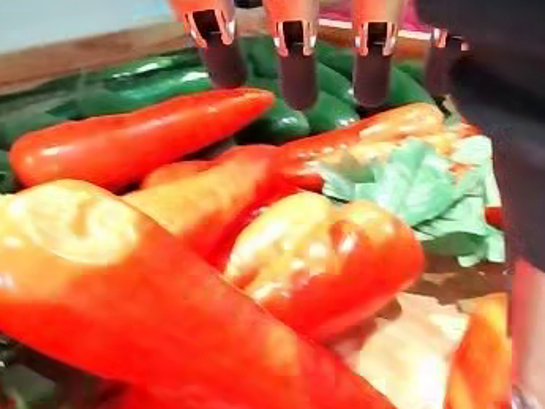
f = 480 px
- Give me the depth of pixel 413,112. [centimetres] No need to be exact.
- 26 cm.
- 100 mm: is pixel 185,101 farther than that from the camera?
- Yep.
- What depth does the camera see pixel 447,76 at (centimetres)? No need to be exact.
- 7 cm.
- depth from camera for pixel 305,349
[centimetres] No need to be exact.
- 13 cm.
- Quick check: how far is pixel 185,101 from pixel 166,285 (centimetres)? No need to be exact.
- 17 cm.
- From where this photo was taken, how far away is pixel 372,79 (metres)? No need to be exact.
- 0.17 m.
